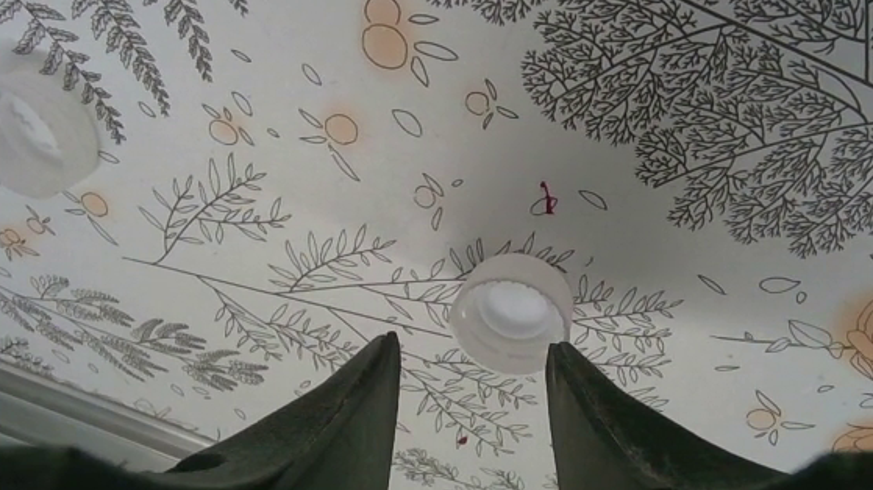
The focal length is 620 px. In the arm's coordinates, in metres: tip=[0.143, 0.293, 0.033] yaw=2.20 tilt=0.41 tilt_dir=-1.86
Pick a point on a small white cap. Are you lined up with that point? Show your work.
Small white cap: at (513, 309)
Going straight down, the gripper lands at: (484, 322)
Offset right in the image ≈ 0.007 m
Offset up in the image ≈ 0.003 m
Image right, in the arm's axes = (cos(yaw), sin(yaw)) = (cos(2.20), sin(2.20)) = (-0.589, 0.808)
Image up, in the arm's axes = (-sin(yaw), cos(yaw)) = (-0.808, -0.589)
Move = offset right × image right + offset up × image up = 0.007 × (-0.589, 0.808) + 0.003 × (-0.808, -0.589) = (-0.007, 0.004) m
Target = tip + move = (0.143, 0.293) + (-0.007, 0.004) = (0.136, 0.297) m
Distance to move = √((-0.007)² + 0.004²) = 0.008 m
Lined up (within 0.02 m)? 0.008 < 0.02, so yes
